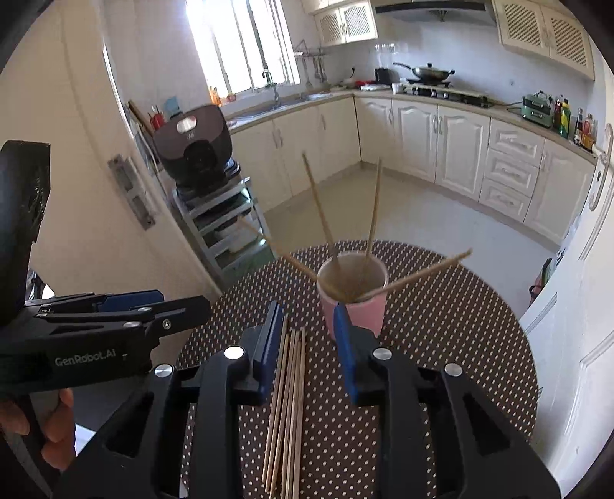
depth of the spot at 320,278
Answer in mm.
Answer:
Approximately 264 millimeters.
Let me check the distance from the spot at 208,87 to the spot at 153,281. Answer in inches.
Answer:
Approximately 75.0 inches.
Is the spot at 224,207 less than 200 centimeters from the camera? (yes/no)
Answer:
Yes.
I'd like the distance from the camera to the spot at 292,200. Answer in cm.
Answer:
Approximately 191.3 centimeters.
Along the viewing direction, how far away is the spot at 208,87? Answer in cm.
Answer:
Approximately 152.3 centimeters.
